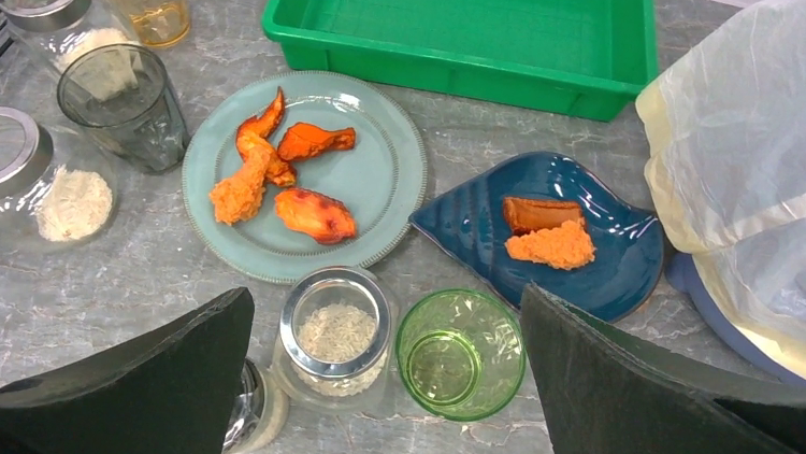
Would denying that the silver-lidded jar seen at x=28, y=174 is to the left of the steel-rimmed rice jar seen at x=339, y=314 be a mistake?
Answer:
Yes
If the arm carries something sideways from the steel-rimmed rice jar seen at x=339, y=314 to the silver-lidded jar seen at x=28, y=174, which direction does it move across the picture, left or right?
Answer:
Left
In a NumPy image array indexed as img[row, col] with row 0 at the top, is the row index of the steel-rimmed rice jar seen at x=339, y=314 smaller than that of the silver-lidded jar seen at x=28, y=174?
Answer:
No
